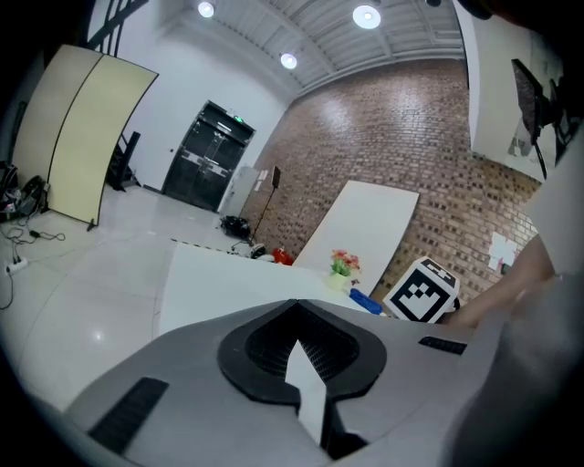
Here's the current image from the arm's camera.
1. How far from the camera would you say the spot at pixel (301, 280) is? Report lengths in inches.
Depth: 22.2 in.
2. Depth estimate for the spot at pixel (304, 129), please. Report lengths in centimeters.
304.6 cm, roughly.
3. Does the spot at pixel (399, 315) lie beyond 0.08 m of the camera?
Yes
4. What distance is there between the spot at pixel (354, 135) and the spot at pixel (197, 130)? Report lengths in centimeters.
Straight line: 456.8 cm.
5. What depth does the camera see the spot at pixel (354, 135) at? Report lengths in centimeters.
The depth is 190.6 cm.
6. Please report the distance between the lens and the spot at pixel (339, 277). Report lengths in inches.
About 24.2 in from the camera.
